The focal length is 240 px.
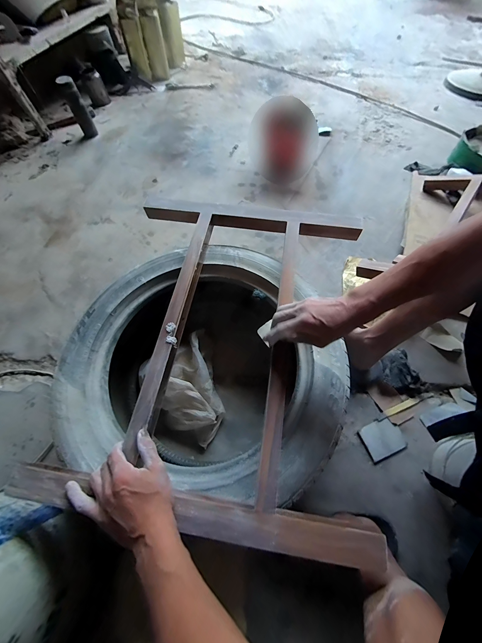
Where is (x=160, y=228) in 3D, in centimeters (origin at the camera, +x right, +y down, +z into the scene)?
(-29.9, -34.9, 91.3)

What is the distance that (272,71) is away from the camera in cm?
148.0

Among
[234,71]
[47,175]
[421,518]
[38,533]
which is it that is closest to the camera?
[38,533]

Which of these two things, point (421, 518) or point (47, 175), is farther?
point (47, 175)

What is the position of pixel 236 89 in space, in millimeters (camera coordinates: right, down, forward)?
(-24, -1349, 1380)

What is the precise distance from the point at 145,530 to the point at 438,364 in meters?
0.769

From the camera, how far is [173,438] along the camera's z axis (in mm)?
608

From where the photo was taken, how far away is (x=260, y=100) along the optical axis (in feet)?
4.344

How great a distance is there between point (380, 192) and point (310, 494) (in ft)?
3.567

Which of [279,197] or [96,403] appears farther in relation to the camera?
[279,197]

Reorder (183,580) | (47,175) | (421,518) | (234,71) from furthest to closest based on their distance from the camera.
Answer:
(234,71) → (47,175) → (421,518) → (183,580)

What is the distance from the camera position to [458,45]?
156.1 centimetres

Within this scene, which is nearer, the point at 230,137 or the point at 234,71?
the point at 230,137

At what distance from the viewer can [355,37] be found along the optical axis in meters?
1.693

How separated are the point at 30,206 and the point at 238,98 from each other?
121.4 cm

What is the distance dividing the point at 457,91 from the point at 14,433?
243.6 cm

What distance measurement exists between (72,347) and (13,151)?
1.252m

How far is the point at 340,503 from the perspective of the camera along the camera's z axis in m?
0.538

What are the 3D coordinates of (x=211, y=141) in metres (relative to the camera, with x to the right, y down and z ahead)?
(-0.141, -0.879, 1.167)

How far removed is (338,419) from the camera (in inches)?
17.32

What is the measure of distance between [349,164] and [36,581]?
4.858 feet

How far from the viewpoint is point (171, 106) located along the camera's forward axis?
126.9 centimetres

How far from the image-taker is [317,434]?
16.63 inches
